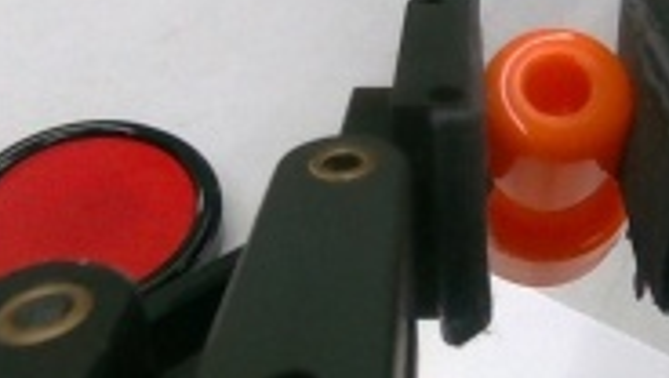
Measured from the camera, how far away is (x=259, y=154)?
26.2 centimetres

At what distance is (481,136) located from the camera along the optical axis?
0.262ft

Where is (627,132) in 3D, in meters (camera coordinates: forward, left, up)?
(0.094, -0.037, 0.007)

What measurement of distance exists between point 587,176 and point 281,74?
0.199m

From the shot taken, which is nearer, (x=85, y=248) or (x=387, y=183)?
(x=387, y=183)

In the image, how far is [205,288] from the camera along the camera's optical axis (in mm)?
80

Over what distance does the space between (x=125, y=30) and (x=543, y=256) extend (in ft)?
0.747

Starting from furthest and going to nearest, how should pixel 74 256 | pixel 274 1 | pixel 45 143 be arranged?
pixel 274 1, pixel 45 143, pixel 74 256

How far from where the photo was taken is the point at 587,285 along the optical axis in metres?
0.231

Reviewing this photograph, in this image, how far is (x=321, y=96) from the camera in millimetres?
280

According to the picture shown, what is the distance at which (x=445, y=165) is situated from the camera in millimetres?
80

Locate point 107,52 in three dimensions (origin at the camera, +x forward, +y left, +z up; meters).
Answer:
(0.290, 0.076, 0.048)

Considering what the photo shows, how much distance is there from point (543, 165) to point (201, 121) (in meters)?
0.189

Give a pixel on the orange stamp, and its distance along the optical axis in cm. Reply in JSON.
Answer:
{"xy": [554, 147], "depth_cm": 9.3}

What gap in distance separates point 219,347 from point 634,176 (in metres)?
0.058

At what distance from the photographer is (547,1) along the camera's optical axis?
320mm

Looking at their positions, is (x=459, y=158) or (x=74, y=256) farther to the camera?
(x=74, y=256)

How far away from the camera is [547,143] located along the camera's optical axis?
0.093m
